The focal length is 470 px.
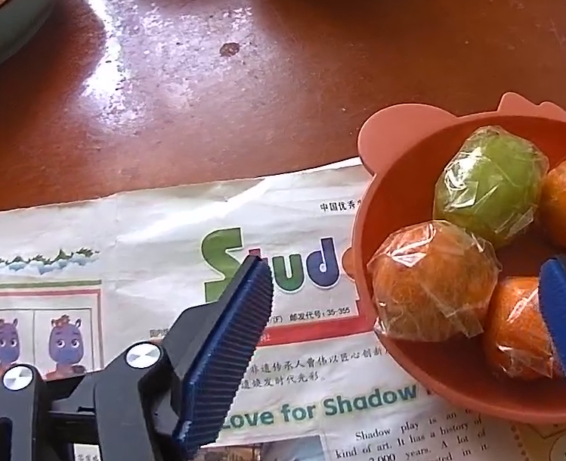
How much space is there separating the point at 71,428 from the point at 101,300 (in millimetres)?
119

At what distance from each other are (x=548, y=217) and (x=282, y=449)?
13.6 centimetres

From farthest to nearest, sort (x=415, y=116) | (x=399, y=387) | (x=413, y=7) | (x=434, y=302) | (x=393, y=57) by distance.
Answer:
(x=413, y=7)
(x=393, y=57)
(x=415, y=116)
(x=399, y=387)
(x=434, y=302)

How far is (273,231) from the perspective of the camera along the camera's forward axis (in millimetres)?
194

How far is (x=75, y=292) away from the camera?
19.3cm

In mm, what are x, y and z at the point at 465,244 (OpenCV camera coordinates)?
(58, 6, 142)

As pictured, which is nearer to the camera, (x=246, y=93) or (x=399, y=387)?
(x=399, y=387)

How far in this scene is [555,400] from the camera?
13.6cm

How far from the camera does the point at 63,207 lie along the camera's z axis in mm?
211

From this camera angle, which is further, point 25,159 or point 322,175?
point 25,159

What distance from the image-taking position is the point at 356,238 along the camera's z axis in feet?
0.539

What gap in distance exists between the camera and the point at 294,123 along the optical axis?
22.8cm

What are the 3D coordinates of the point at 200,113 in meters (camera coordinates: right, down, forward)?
(-0.045, -0.059, 0.238)

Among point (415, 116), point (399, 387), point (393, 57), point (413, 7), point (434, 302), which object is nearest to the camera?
point (434, 302)

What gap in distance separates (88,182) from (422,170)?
0.163 metres

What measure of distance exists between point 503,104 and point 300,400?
0.154 meters

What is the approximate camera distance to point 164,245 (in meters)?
0.197

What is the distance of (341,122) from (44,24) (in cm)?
24.9

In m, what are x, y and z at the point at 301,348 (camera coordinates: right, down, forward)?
(0.005, 0.044, 0.173)

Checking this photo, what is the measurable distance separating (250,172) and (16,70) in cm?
20.2

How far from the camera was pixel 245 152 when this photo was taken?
0.731 ft

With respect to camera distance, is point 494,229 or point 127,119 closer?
point 494,229

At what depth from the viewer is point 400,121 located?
0.620 feet
